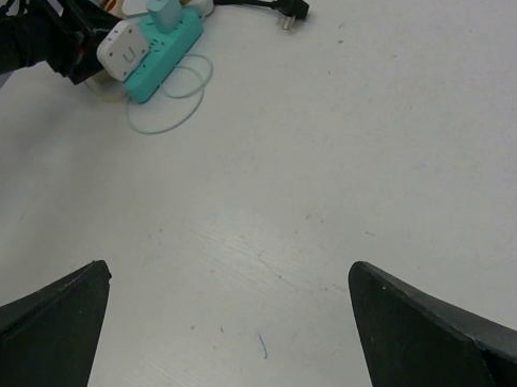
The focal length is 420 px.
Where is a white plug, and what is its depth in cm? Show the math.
Location: (123, 49)
Opposite edges: (104, 68), (141, 32)
Apparent size = √((141 − 104)² + (68 − 32)²) = 52 px
True size ≈ 6.8 cm
Depth = focal length × true size ÷ apparent size = 420 × 6.8 ÷ 52 = 54.9 cm
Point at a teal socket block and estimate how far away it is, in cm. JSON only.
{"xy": [167, 48], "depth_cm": 56.5}
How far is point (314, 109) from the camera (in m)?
0.473
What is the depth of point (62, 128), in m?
0.630
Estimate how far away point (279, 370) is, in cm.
37.1
